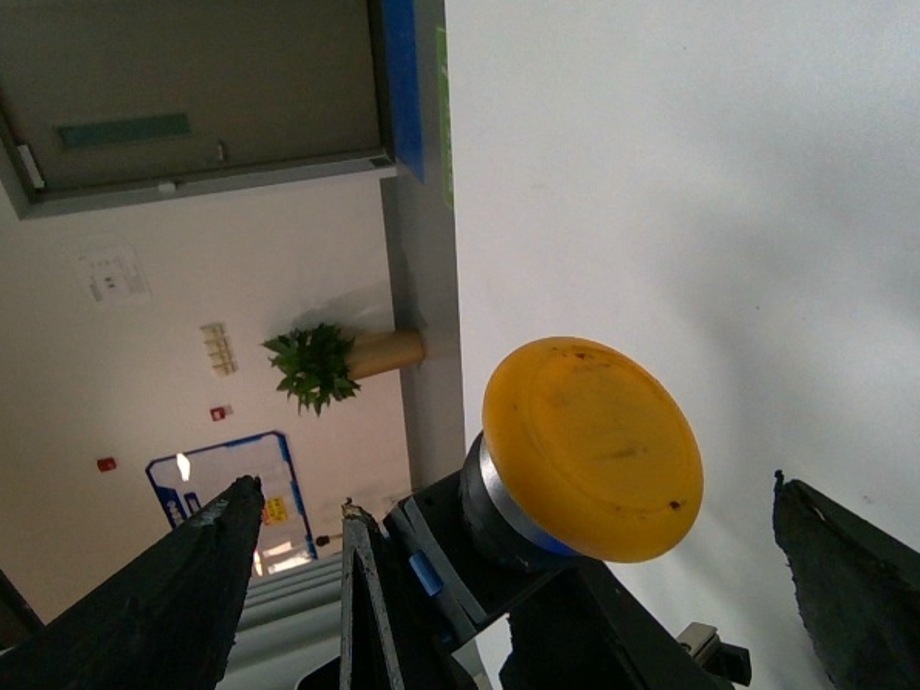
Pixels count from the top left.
gap fingertips the yellow button located at (593, 448): 2 centimeters
